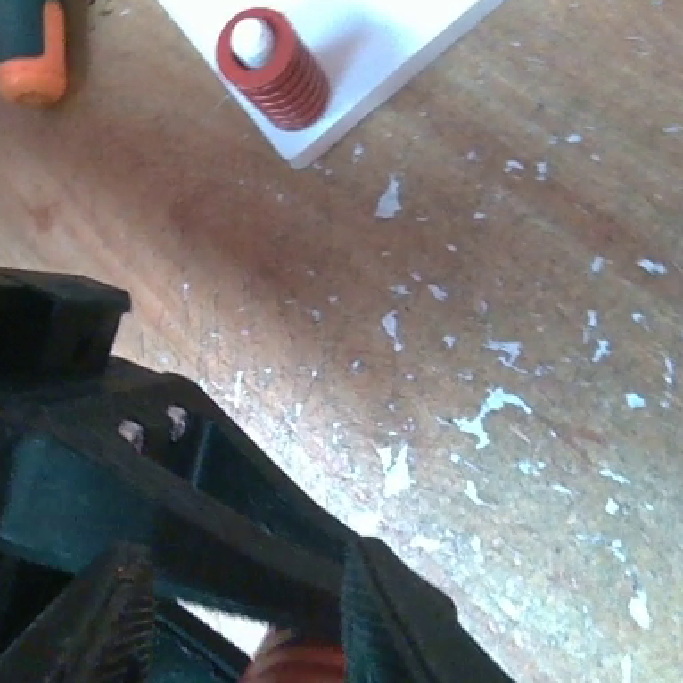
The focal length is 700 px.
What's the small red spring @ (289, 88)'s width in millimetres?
Approximately 27 mm
